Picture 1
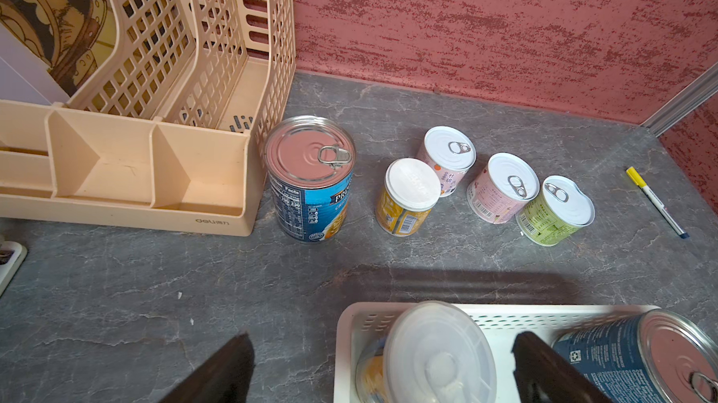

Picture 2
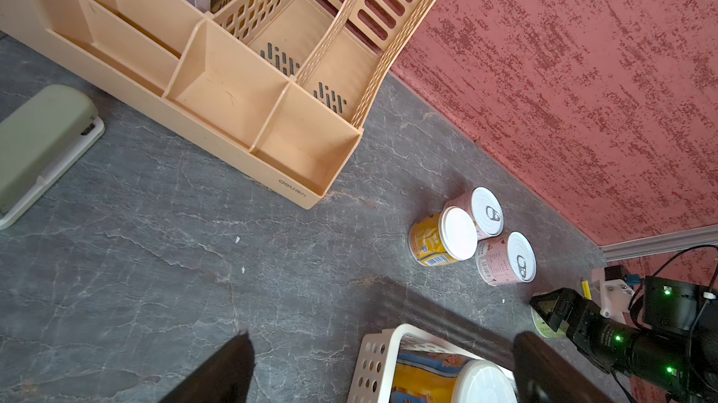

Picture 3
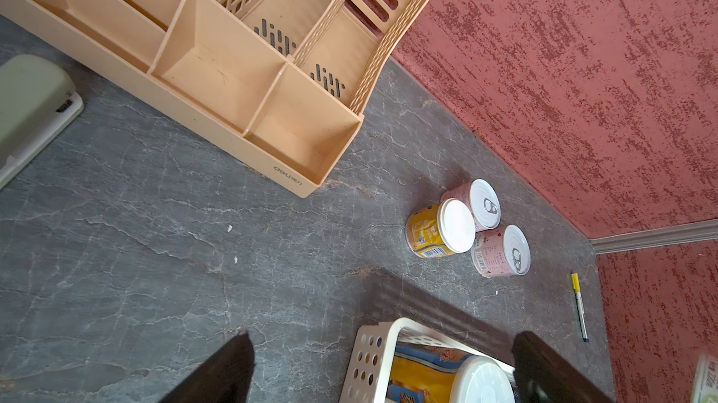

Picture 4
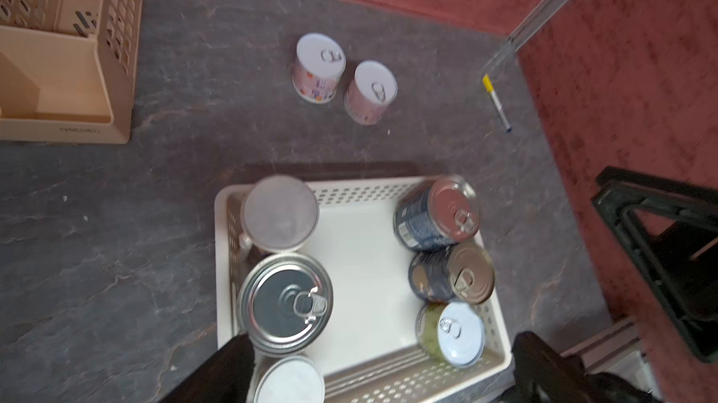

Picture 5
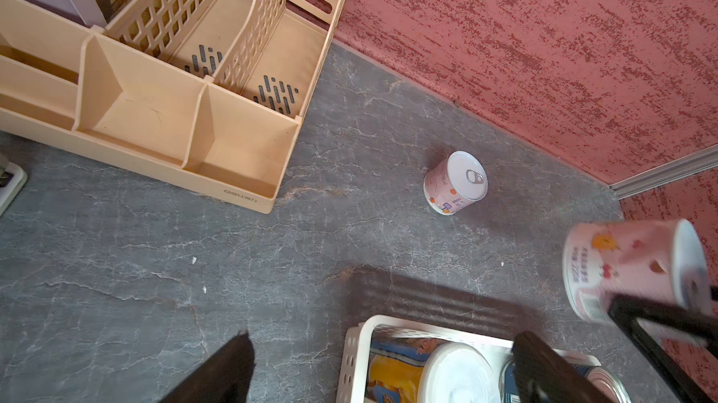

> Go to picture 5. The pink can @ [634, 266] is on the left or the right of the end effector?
right
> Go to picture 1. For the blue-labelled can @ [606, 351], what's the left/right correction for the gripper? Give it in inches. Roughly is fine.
right: 8
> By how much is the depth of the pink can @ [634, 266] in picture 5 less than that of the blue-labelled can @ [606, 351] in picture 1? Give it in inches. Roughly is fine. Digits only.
3
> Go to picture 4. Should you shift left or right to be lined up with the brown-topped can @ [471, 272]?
right
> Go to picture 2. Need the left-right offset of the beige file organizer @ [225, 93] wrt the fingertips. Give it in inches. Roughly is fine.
left: 7
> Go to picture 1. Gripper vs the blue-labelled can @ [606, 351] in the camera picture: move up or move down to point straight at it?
down
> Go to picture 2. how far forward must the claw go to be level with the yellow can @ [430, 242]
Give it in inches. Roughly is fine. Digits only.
9
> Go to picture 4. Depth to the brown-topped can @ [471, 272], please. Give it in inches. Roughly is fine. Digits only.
14
